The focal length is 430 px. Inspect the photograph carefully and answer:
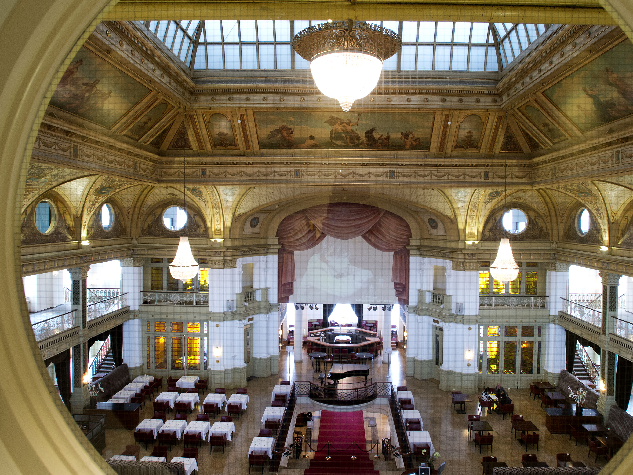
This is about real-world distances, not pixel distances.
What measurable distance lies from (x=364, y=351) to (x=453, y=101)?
7966 mm

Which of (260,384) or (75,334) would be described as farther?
(260,384)

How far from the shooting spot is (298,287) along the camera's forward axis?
10.4 m

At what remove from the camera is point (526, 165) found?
7.61 metres

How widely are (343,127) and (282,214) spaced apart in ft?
12.6

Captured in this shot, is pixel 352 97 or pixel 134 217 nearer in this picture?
pixel 352 97

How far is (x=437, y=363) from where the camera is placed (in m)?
10.4

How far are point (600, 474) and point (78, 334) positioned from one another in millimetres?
9230

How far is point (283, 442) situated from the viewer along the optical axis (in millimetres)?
7390

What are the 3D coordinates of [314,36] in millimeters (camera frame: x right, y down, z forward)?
(-6, -1422, 2958)

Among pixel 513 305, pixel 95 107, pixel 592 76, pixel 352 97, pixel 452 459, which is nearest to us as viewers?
pixel 352 97

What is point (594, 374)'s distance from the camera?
8.81 metres

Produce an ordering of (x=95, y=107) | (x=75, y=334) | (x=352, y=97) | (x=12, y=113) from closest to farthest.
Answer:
(x=12, y=113) < (x=352, y=97) < (x=95, y=107) < (x=75, y=334)

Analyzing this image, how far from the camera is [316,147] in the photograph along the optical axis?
763cm

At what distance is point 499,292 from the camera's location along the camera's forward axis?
33.3 ft

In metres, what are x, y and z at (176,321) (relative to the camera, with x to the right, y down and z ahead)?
(-3.34, 2.00, 10.49)

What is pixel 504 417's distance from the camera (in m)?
8.58

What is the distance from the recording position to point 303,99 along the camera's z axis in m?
6.63

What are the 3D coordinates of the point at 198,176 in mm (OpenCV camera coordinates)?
(-2234, -1169, 8219)

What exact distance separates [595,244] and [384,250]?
14.4 feet

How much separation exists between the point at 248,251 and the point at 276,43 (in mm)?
5308

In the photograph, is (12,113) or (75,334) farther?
(75,334)

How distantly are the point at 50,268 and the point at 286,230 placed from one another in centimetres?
477
